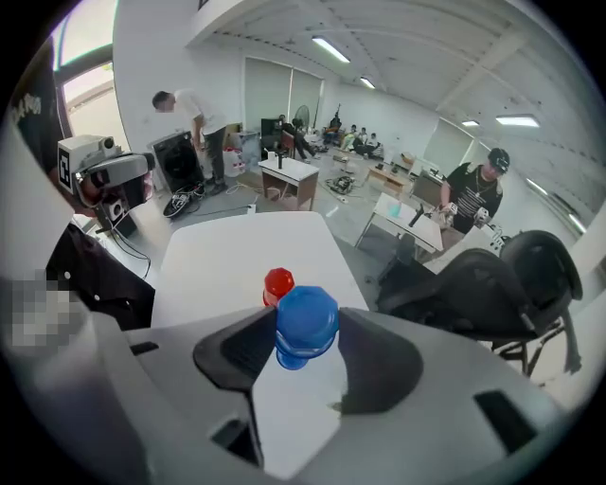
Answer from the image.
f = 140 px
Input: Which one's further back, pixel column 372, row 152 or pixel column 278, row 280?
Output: pixel column 372, row 152
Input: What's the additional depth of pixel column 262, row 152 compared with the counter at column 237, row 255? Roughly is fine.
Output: about 9 feet
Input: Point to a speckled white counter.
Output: I don't see a speckled white counter.
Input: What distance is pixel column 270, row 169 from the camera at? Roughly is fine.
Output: about 5 feet
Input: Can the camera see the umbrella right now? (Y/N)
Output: N
